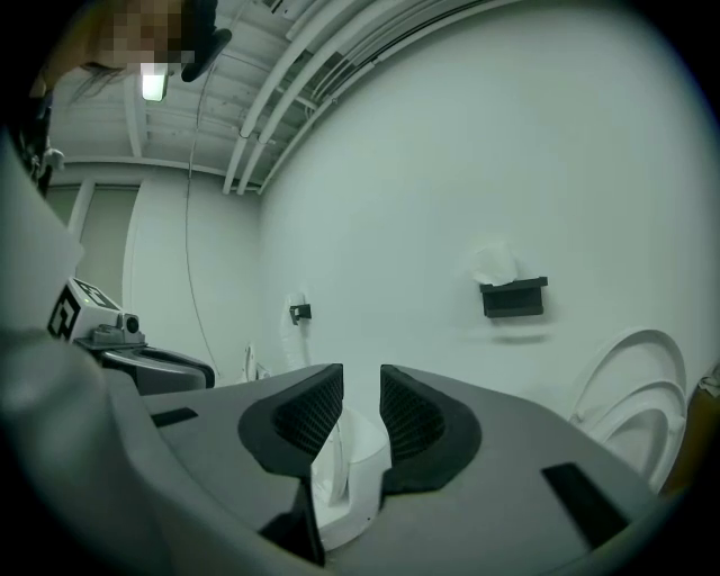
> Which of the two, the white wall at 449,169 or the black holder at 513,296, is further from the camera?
white wall
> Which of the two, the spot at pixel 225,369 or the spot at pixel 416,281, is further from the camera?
spot at pixel 225,369
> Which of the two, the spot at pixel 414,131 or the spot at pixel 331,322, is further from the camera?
spot at pixel 331,322
